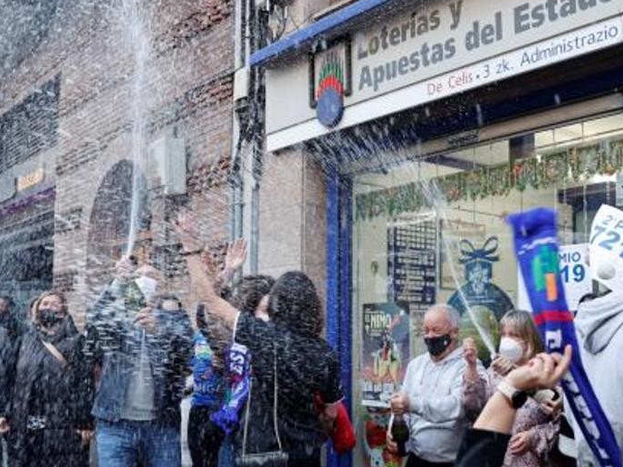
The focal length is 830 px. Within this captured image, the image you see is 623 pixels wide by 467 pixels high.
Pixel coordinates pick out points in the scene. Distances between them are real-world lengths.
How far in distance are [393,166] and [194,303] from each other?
269 cm

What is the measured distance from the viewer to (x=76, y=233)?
11279 mm

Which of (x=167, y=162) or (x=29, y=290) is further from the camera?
(x=29, y=290)

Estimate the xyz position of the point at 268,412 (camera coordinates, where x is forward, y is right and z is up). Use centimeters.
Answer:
(431, -22, -93)

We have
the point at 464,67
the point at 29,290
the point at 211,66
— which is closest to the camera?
the point at 464,67

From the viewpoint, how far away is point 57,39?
12932 mm

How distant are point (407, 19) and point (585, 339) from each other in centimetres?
387

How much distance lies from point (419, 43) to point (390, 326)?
227 centimetres

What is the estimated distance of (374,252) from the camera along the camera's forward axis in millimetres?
7016

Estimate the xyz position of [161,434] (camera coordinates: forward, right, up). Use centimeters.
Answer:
(547, -97, -132)

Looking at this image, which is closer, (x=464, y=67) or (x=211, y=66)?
(x=464, y=67)

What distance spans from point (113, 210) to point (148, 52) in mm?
2087

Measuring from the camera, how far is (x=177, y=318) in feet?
18.8

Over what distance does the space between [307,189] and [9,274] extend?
10811 millimetres

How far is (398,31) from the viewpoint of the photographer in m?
6.30

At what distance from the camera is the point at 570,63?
5.16 metres

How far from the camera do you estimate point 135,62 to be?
10471 mm

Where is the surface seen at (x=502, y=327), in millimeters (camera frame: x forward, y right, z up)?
(4786, 1119, -550)

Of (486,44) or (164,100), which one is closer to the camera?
(486,44)

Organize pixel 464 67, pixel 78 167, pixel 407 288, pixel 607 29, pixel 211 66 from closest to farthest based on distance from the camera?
pixel 607 29 → pixel 464 67 → pixel 407 288 → pixel 211 66 → pixel 78 167

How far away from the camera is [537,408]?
14.5 ft

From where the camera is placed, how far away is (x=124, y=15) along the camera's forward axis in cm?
1098

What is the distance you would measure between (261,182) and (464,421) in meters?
3.54
